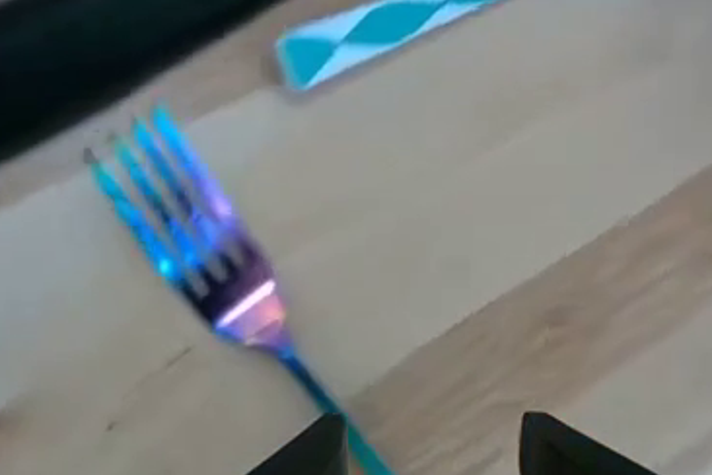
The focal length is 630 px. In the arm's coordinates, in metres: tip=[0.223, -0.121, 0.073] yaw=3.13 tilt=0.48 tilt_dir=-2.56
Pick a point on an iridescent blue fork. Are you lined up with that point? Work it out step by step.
Iridescent blue fork: pixel (284, 347)
Going straight down, the gripper lands at: (304, 372)
Offset right in the picture: about -0.006 m
Offset up in the picture: about 0.008 m
Picture right, in the arm's axes = (cos(yaw), sin(yaw)) = (cos(3.13), sin(3.13)) = (-1.000, 0.012)
Picture up, in the arm's axes = (-sin(yaw), cos(yaw)) = (-0.012, -1.000)
Move = offset right * picture right + offset up * picture up = -0.006 * (-1.000, 0.012) + 0.008 * (-0.012, -1.000) = (0.006, -0.008) m
New position = tip + move = (0.223, -0.121) + (0.006, -0.008) = (0.229, -0.129) m
Length of the move = sqrt(0.006^2 + (-0.008)^2) = 0.010 m
Lined up (within 0.02 m)? 0.010 < 0.02, so yes
